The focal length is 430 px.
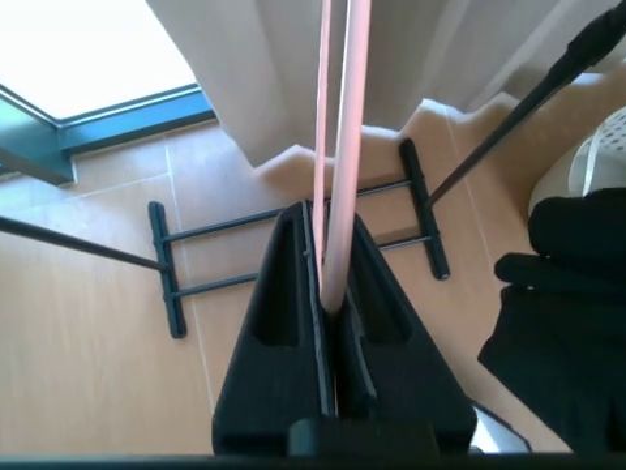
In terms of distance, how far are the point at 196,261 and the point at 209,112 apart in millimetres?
431

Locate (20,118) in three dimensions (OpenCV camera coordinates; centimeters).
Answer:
(-76.4, -30.5, 105.0)

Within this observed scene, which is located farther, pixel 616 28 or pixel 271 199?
pixel 271 199

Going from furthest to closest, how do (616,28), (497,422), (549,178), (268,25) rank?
(549,178), (497,422), (268,25), (616,28)

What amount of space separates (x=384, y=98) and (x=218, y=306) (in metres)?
0.70

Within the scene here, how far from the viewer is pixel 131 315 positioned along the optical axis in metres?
1.17

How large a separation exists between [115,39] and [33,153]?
399mm

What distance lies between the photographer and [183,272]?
1.18 metres

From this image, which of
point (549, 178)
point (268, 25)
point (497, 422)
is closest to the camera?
point (268, 25)

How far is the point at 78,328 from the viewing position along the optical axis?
45.96 inches

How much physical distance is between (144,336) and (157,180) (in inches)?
17.68

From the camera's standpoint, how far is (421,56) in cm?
82.1

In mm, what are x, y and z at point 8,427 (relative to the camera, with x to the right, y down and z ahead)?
(-857, 543, 1127)

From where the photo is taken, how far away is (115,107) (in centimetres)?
119.0

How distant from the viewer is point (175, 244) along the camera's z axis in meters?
1.20

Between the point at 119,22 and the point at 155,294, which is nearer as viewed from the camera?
the point at 119,22

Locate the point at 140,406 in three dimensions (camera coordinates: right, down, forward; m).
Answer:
(-0.474, 0.471, 1.127)

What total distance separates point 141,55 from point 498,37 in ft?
2.65

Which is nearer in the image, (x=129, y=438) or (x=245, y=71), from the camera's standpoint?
(x=245, y=71)

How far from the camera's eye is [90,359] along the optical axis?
1.15 m

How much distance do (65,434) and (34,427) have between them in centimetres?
9.5

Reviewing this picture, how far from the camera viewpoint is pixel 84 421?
112.5 cm

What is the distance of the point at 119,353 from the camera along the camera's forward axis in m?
1.15
